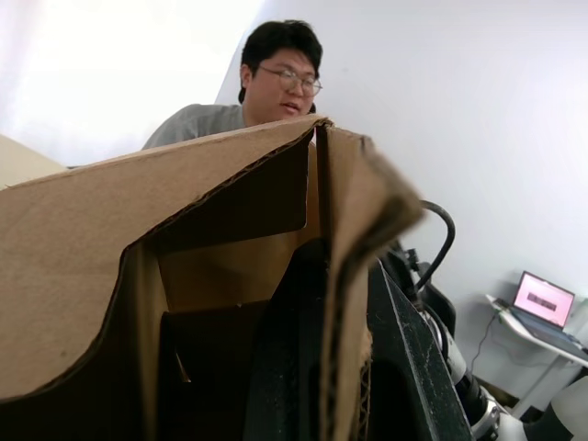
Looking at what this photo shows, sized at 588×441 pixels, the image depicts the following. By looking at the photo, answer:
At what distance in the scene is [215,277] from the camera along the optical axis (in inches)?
4.82

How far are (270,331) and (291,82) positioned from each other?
3.073 feet

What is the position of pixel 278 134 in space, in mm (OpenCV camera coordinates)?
(-3, -15, 65)

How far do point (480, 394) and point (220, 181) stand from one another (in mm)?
382

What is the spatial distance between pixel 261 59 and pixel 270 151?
0.952m

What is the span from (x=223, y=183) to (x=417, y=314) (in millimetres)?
43

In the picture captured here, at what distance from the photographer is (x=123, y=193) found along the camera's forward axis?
0.061 meters

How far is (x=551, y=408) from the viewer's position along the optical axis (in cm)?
33.9

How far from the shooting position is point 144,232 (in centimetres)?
5.6

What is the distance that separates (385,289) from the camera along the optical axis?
0.070 m

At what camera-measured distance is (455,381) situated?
12.86 inches

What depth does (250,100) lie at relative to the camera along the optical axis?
942 mm

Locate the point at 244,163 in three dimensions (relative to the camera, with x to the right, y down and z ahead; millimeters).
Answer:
(-8, -10, 62)

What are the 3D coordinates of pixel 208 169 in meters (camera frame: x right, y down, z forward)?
(-0.015, -0.008, 0.061)

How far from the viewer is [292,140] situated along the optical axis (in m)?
0.064

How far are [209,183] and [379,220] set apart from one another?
0.028 metres

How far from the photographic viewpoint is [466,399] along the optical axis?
1.093 ft
